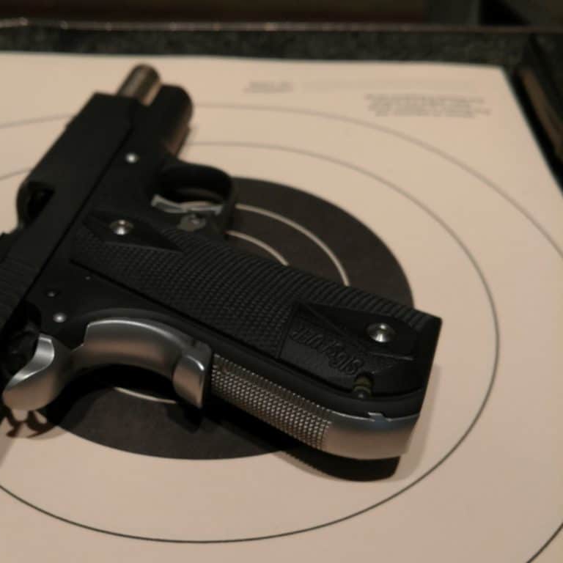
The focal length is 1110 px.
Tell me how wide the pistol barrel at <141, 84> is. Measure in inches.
About 0.6 inches
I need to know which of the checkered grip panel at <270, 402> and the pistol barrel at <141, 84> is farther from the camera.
The pistol barrel
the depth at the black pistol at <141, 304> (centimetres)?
About 29.7 centimetres
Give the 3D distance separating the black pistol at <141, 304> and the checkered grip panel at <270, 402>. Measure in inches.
About 1.7 inches
